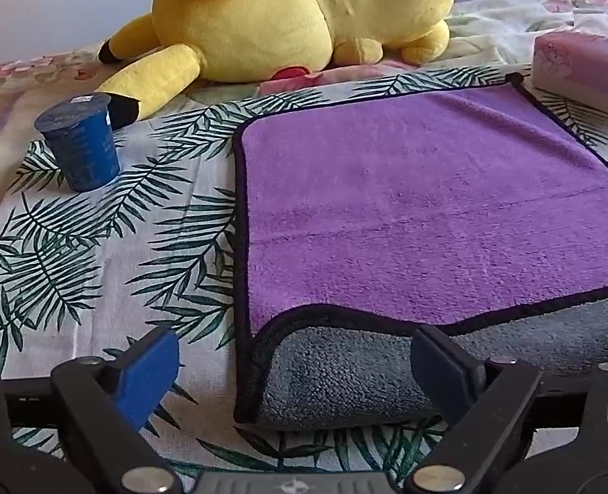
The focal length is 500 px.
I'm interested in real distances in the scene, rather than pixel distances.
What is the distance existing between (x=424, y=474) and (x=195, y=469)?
15.9 centimetres

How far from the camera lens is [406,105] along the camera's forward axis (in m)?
0.42

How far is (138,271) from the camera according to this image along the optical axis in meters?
0.30

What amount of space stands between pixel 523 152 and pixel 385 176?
4.48 inches

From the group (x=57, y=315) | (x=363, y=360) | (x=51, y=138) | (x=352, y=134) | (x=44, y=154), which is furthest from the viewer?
(x=44, y=154)

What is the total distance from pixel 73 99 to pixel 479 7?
656 millimetres

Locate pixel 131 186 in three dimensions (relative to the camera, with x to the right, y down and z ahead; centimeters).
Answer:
(-13.8, -4.7, 37.7)

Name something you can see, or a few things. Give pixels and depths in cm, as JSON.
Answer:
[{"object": "yellow plush toy", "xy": [293, 0], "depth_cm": 50.8}, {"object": "blue cup", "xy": [79, 140], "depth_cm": 35.0}, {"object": "purple towel", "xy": [432, 199], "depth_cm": 31.5}]

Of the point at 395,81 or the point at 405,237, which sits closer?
the point at 405,237

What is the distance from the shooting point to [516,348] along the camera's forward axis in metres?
0.20

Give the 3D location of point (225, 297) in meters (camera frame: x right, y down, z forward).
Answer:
(-0.043, 0.028, 0.268)

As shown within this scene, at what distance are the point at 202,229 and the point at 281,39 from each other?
0.29m

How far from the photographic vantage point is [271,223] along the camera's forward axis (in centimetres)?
31.1

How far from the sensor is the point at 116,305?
10.89 inches

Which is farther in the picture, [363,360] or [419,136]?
[419,136]

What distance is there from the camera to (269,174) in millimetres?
360

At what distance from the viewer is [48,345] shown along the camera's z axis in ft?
0.84

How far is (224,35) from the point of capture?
50.0cm
